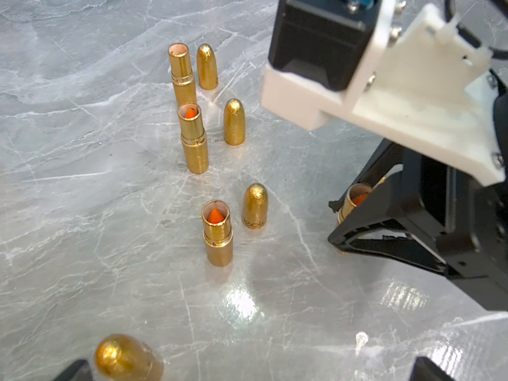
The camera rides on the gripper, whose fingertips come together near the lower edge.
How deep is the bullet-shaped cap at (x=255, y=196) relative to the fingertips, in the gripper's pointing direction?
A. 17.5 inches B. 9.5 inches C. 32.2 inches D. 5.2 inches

D

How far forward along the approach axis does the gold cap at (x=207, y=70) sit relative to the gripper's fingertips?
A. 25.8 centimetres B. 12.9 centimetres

A

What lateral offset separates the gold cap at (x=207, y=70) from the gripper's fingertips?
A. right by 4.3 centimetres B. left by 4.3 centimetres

B

